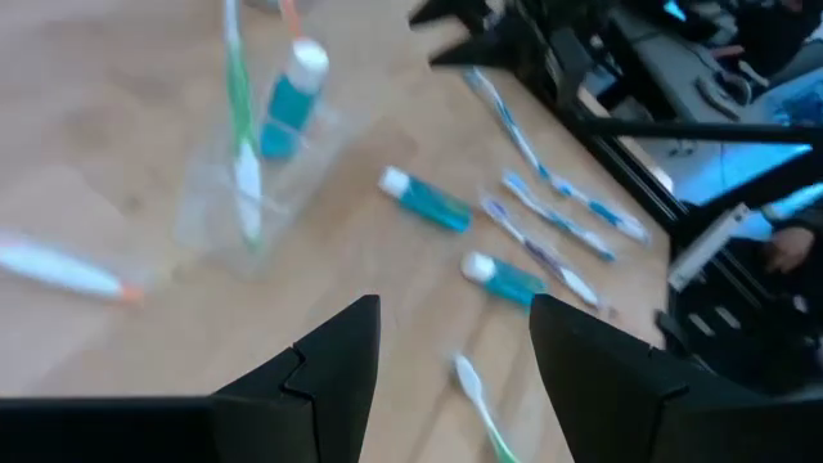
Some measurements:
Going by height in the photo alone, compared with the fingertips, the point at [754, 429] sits lower.
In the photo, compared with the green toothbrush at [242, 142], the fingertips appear lower.
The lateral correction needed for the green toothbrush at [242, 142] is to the left.
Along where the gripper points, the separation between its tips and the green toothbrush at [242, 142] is 0.142 m.
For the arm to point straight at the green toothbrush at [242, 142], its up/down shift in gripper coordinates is 0.025 m up.
